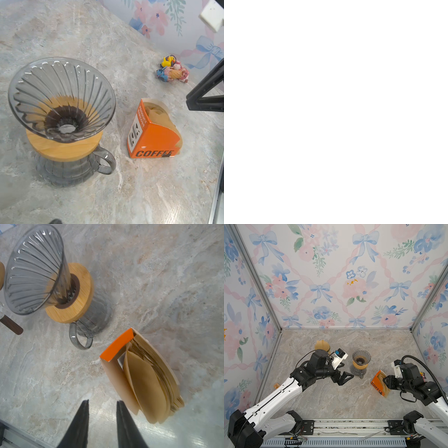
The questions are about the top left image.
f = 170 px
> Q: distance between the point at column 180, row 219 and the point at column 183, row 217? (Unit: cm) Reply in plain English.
About 1.0 cm apart.
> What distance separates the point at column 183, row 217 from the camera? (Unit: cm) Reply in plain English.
Depth: 31.9 cm.
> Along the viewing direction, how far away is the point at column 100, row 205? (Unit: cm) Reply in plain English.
Around 31.5 cm.
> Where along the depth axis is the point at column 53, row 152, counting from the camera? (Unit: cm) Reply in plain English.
It's 24.6 cm away.
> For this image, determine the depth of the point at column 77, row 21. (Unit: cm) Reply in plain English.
Somewhere near 60.7 cm.
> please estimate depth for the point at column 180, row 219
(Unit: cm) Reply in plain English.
I'd estimate 31.5 cm.
